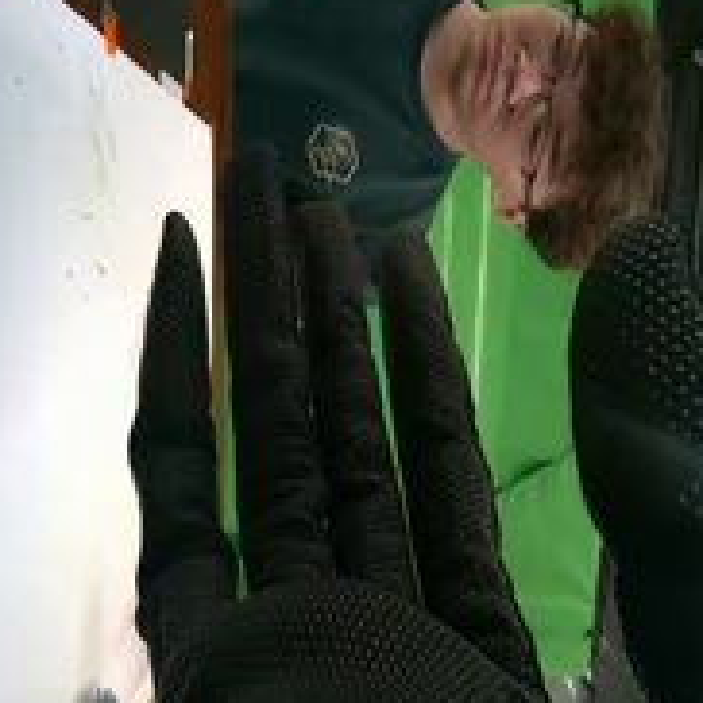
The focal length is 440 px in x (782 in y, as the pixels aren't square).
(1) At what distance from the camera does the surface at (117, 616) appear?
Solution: Looks like 31.2 cm.
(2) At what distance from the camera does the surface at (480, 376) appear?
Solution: Looks like 146.9 cm.
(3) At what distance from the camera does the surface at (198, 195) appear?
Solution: Looks like 44.3 cm.
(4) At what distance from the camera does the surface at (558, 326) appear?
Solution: Looks like 145.6 cm.
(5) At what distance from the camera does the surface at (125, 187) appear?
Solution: Looks like 30.7 cm.
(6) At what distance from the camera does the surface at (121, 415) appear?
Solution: Looks like 31.1 cm.
